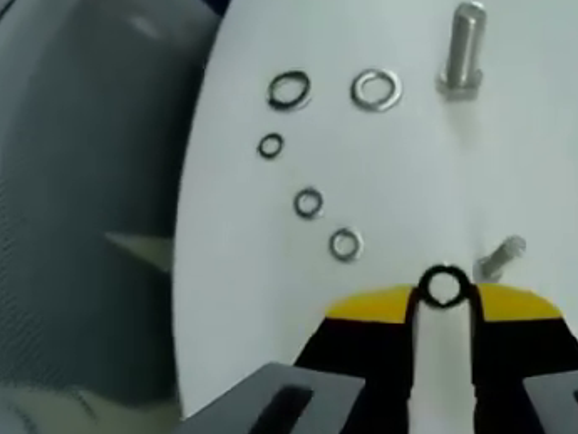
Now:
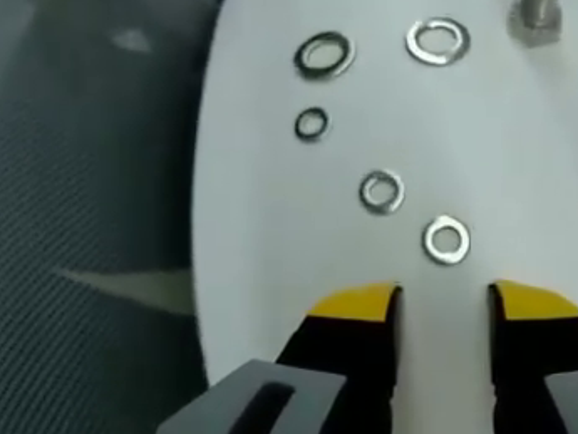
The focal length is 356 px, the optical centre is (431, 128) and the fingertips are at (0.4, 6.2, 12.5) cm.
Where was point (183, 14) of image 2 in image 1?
[187, 31]
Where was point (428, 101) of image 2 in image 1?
[358, 142]
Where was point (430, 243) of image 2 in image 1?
[335, 246]
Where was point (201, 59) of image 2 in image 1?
[198, 75]
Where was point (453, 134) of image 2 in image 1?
[369, 169]
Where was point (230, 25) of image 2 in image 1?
[223, 51]
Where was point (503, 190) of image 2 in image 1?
[396, 217]
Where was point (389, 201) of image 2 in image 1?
[314, 211]
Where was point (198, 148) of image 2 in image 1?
[189, 150]
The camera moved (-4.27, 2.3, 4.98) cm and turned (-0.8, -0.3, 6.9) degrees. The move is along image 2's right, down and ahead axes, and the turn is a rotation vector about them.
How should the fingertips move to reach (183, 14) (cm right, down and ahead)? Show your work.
In image 1: (187, 31)
Lens distortion: too large to triangulate
Depth by eye ≈ 21.7 cm
Right of the camera ≈ -19.3 cm
Down from the camera ≈ -8.9 cm
Offset = (right, down, depth) - fingertips = (-19.3, -8.9, 21.7) - (0.4, 6.2, 12.5) = (-19.7, -15.1, 9.2) cm
Between the fingers? no
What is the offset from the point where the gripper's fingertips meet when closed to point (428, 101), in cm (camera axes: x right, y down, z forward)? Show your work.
In image 1: (358, 142)
Lens distortion: small
Corrected for the turn = (358, 142) rotated by (0.8, 0.3, -6.9) degrees = (362, 146)
Shift in x = 362 - 428 = -66 px
Pixels from centre = 362 - 431 = -69 px
Depth = (focal length * move right - pixels from centre * move ahead) / shift = (356 * (-4.27) - (-69) * 4.98) / (-66) = (-1520.12 - (-343.62)) / (-66) = -1176.5 / (-66) = 17.8 cm
Right of the camera = (x - centre x) * depth / focal length = (428 - 431) * 17.8 / 356 = -0.2 cm
Down from the camera = (y - centre y) * depth / focal length = (101 - 128) * 17.8 / 356 = -1.4 cm
Offset = (right, down, depth) - fingertips = (-0.2, -1.4, 17.8) - (0.4, 6.2, 12.5) = (-0.6, -7.6, 5.3) cm
Between the fingers? no
